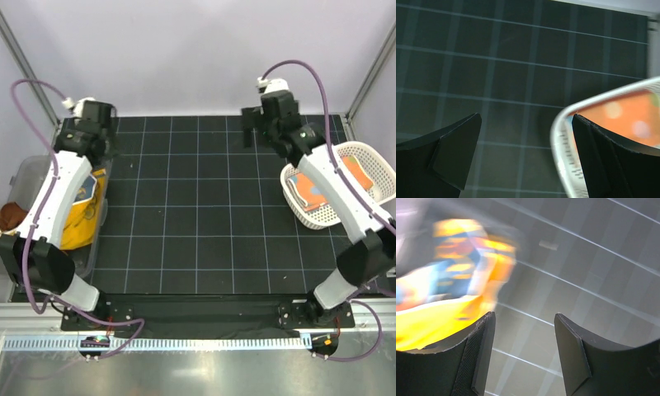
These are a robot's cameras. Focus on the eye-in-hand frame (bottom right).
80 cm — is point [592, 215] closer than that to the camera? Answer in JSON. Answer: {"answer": true}
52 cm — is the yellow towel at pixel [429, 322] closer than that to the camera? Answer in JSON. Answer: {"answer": true}
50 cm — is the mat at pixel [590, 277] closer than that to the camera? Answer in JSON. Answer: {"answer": true}
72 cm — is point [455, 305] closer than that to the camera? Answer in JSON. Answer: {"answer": true}
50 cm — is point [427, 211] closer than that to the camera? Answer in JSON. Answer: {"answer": true}
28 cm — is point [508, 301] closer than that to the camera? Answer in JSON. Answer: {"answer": false}
